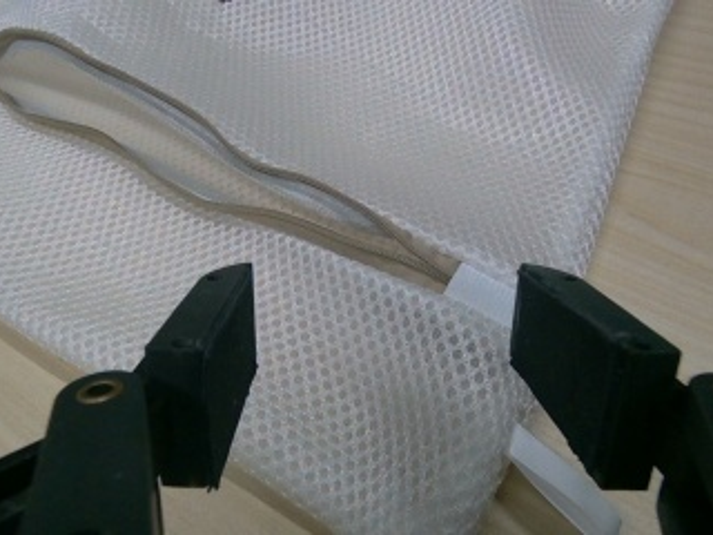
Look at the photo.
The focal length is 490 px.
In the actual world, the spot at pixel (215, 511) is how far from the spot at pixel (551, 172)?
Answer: 0.155 meters
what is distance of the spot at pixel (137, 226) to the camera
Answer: 0.174 meters
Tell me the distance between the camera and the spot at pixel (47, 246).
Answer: 0.170 meters
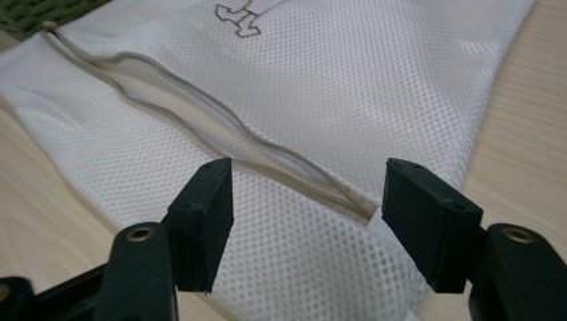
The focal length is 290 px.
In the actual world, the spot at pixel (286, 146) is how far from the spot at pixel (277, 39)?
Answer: 0.108 meters
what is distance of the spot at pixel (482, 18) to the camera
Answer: 0.245 meters
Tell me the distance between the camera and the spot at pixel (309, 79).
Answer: 0.217 meters
